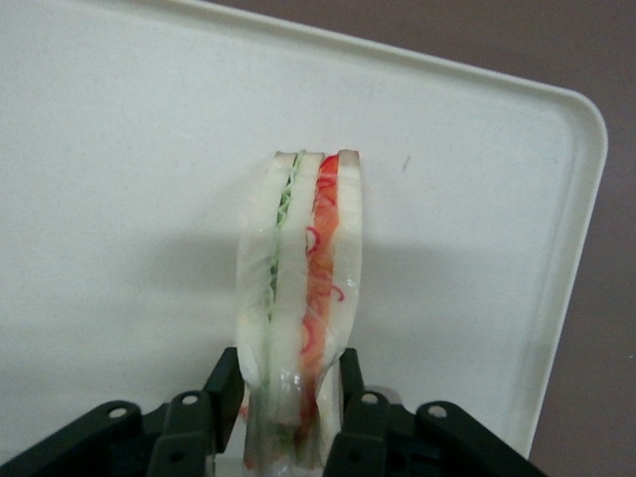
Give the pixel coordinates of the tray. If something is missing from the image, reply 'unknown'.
(477,199)
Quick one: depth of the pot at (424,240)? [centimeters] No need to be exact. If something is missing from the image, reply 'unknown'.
unknown
